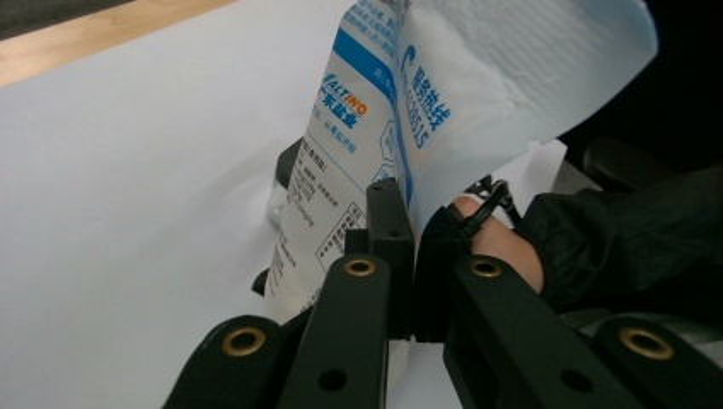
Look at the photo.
Distance of the surface at column 406, row 380 from the lens in millimeters? Return JSON. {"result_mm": 309}
distance from the surface at column 108, row 184 to the surface at column 647, row 210 in millimeters? Return JSON. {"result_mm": 448}
Find the distance between the surface at column 179, row 300 and the camera. Report lengths in millimeters. Return JSON. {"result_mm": 287}
Depth-wise, how much farther is the surface at column 299, row 40 than the surface at column 108, row 184 in millimeters? Return JSON. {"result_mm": 192}
Checking: how far is the surface at column 179, row 300 from the surface at column 198, row 19 in millimeters? Return JSON. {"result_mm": 363}
Say the depth of the surface at column 198, row 19. Report lengths in millimeters. Return JSON. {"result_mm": 466}
How far are the surface at column 406, row 380 and the surface at column 72, row 321 from each other in millimeters? Return JSON. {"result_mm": 255}
